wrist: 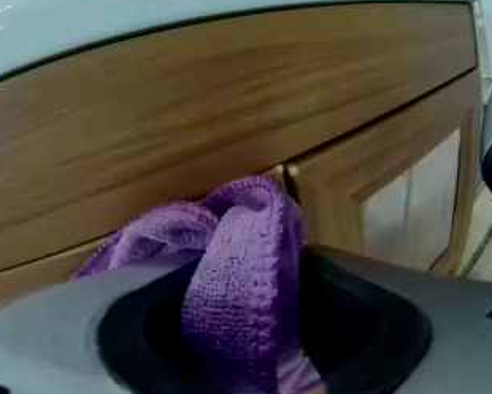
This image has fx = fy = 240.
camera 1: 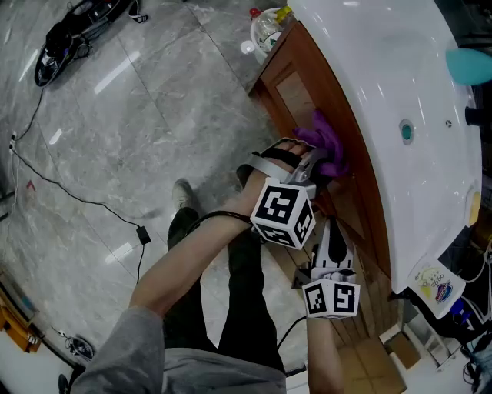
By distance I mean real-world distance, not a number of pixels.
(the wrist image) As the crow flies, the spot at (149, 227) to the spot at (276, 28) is 11 cm.
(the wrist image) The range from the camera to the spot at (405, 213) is 19 cm.
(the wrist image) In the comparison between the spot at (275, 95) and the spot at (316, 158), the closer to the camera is the spot at (275, 95).
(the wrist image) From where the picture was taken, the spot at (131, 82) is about 8 cm away.
